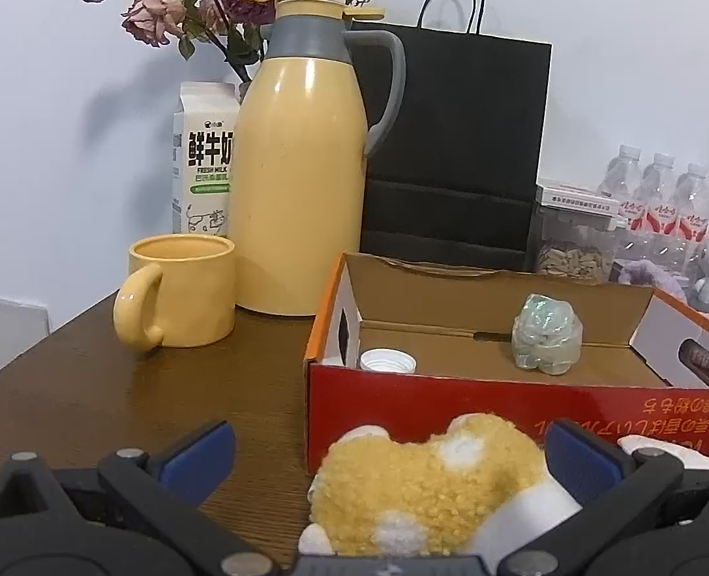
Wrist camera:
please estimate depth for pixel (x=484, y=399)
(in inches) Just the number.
8.9
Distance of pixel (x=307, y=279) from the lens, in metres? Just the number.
0.463
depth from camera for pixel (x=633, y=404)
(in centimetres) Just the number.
22.5
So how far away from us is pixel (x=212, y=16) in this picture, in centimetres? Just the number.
52.2
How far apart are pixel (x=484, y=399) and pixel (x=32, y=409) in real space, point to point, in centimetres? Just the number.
29.1
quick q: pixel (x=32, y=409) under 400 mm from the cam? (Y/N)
Y.
